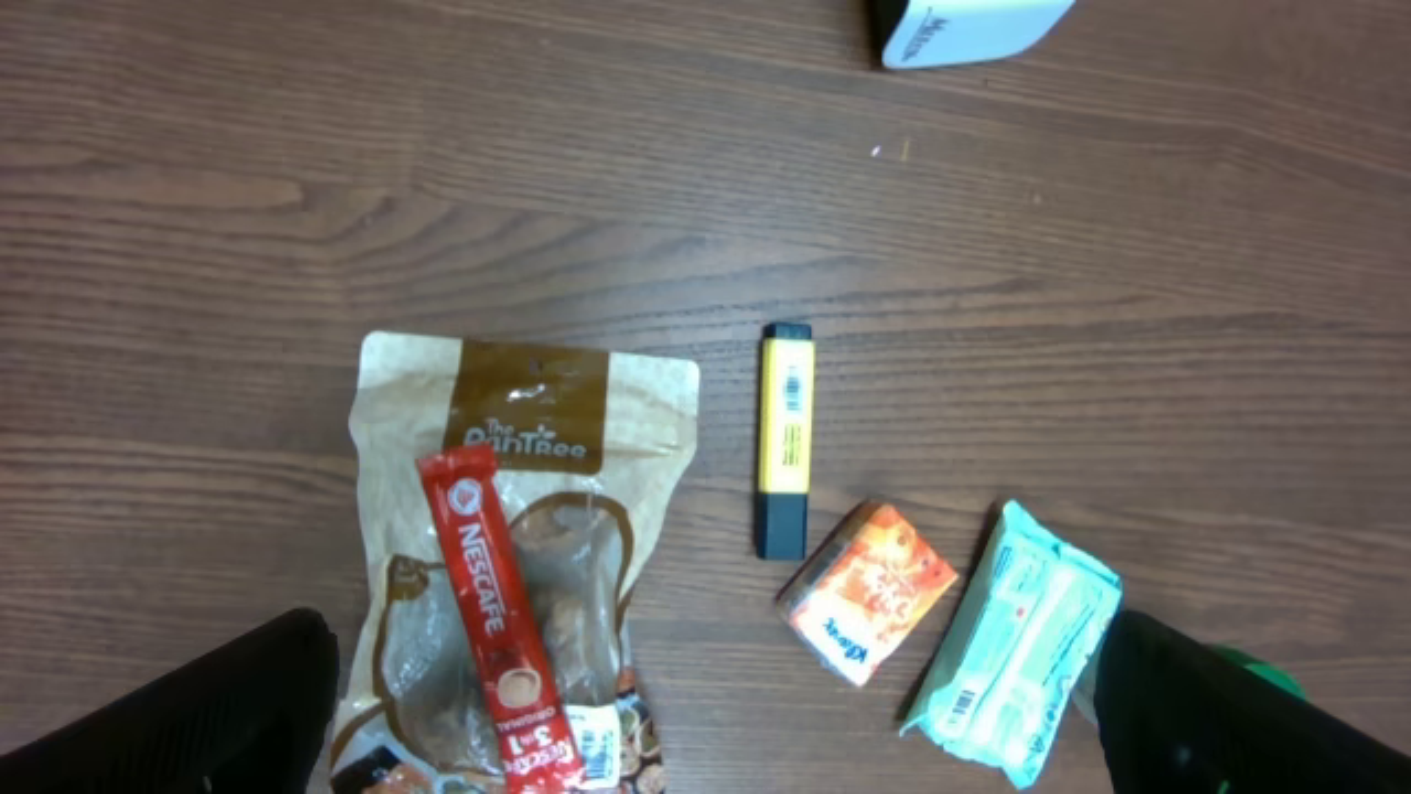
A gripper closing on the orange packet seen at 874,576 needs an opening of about 7.5 cm.
